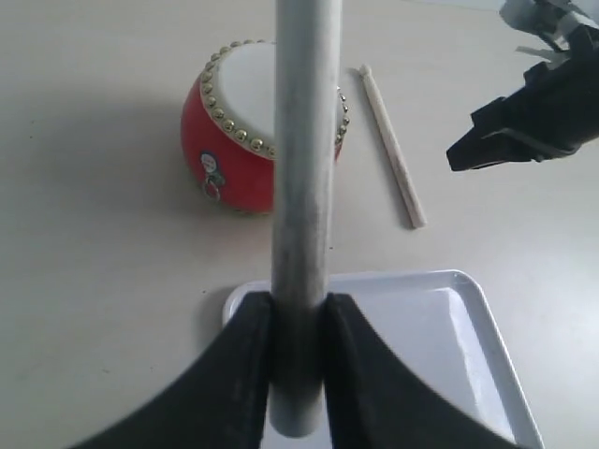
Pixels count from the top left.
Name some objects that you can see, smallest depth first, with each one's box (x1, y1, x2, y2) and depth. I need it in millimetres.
- red toy drum: [182, 40, 349, 212]; 334 mm
- white plastic tray: [223, 270, 544, 449]; 430 mm

